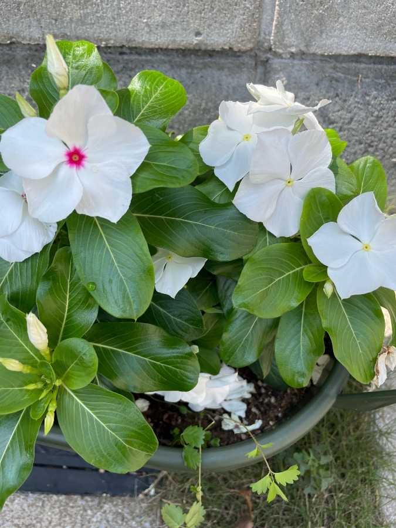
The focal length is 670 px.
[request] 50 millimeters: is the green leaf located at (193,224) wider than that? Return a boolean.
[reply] False
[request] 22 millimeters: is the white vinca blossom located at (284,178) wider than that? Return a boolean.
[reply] True
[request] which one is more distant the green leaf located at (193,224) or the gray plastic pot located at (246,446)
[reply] The gray plastic pot
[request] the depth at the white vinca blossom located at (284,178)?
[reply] 31.1 centimeters
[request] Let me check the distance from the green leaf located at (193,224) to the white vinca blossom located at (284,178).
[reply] 4.7 centimeters
